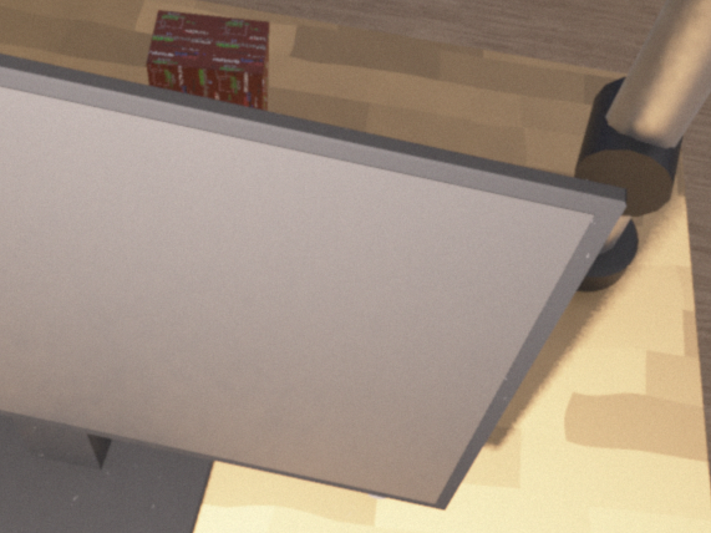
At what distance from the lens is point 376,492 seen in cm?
60.8

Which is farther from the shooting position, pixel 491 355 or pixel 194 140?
pixel 491 355

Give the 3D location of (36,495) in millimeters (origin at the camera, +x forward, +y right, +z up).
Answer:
(696, -245, -176)

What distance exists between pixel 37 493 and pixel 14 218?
366 millimetres

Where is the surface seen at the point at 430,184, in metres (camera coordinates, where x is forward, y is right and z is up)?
(0.328, 0.027, 0.030)

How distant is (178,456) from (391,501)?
17.5 centimetres

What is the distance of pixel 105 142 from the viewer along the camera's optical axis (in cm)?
34.4

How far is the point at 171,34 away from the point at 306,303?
1.417 feet

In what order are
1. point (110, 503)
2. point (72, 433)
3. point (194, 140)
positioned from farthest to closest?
point (110, 503)
point (72, 433)
point (194, 140)

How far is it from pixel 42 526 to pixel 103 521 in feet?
0.146

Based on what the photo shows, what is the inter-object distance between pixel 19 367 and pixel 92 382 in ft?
0.149

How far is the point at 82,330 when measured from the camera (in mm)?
484

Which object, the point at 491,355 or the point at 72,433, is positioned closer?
the point at 491,355

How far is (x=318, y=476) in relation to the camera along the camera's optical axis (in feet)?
1.975

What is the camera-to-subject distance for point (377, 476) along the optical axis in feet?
1.907

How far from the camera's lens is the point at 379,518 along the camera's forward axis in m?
0.722

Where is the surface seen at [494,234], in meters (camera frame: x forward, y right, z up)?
(0.345, 0.054, 0.012)

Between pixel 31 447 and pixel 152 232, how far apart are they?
1.244 ft

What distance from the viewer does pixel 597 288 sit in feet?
2.790

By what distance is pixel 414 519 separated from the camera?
0.724 m

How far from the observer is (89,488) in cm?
70.3

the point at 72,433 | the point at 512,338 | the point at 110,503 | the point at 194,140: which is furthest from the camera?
the point at 110,503
